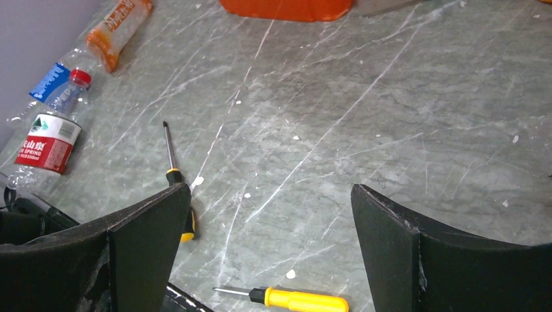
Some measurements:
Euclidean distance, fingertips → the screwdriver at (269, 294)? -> Looks like 18.3 centimetres.
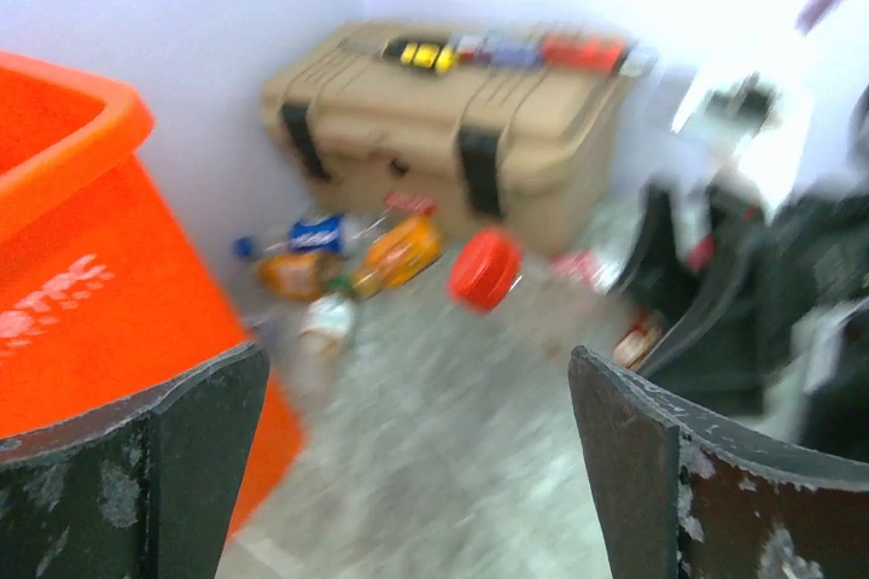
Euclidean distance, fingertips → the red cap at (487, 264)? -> Looks like 10.8 centimetres.
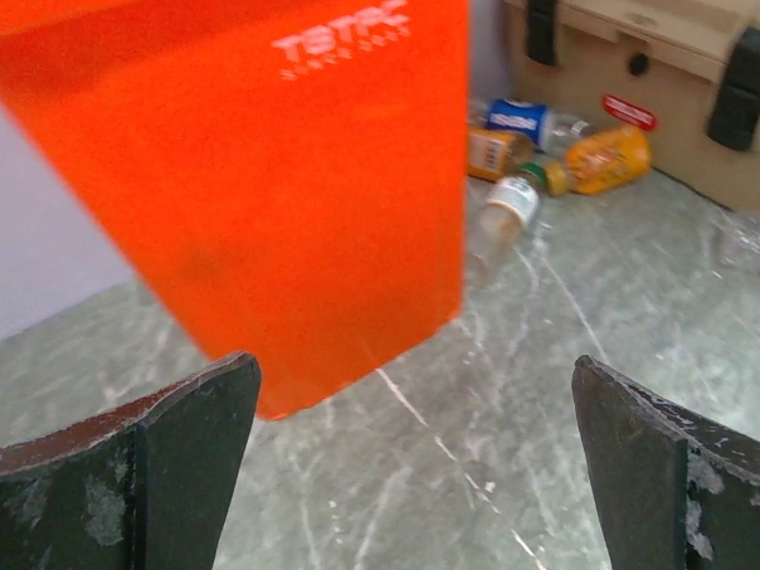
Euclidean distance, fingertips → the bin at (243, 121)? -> Looks like 20.0 centimetres.
